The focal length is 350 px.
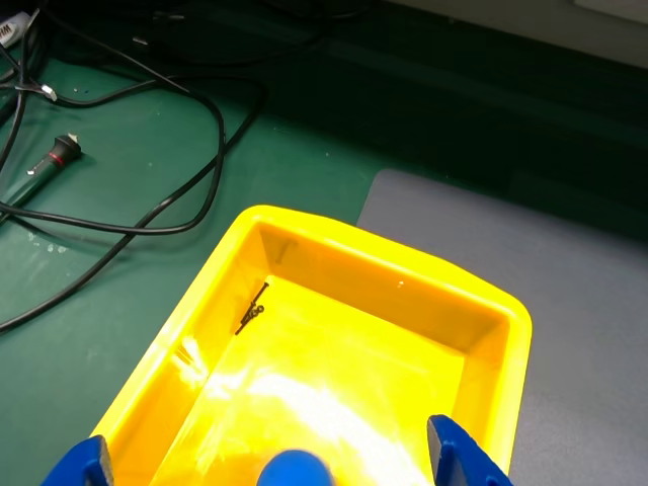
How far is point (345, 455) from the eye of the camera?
0.530 feet

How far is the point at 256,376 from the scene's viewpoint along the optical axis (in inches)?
7.03

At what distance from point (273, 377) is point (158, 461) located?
0.061 meters

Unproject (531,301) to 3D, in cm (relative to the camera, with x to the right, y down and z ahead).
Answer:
(11.8, 3.0, 19.9)

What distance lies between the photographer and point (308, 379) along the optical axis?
0.584 ft

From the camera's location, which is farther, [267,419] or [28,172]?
[28,172]

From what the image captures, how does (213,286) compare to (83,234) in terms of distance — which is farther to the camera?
(83,234)

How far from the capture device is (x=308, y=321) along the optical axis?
19.3 cm

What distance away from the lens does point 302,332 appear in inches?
7.45

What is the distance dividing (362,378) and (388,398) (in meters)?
0.015

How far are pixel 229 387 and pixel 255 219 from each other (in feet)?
0.278

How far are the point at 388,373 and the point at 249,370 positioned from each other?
71mm

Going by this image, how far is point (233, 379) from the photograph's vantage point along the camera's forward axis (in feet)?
0.583

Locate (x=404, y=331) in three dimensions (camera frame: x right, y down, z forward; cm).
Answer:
(4.5, 4.5, 19.0)

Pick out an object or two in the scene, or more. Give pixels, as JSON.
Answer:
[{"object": "yellow bin", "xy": [172, 348]}, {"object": "blue ball", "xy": [295, 470]}]

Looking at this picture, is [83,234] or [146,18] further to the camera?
[146,18]

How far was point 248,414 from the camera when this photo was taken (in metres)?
0.170

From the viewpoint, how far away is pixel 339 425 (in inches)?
6.60
